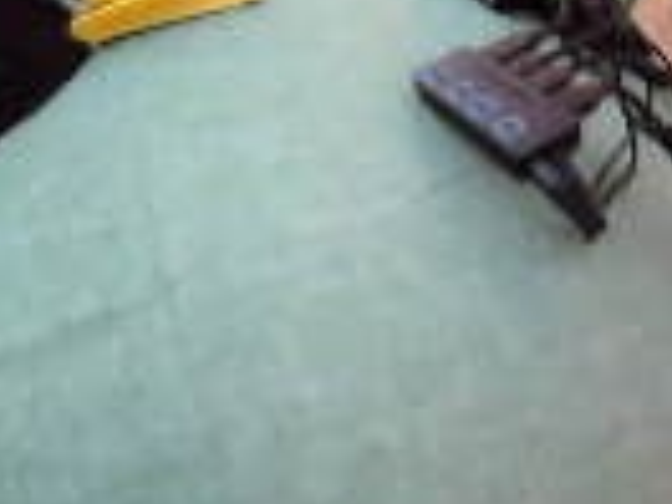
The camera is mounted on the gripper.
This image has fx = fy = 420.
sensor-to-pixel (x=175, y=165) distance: 7.4 in
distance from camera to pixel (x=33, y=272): 5.9 in
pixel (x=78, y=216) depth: 6.5 in
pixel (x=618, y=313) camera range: 6.5 in
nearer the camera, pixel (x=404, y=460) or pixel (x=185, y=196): Pixel (x=404, y=460)
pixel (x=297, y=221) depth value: 7.0 in
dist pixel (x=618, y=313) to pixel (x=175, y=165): 8.7 in
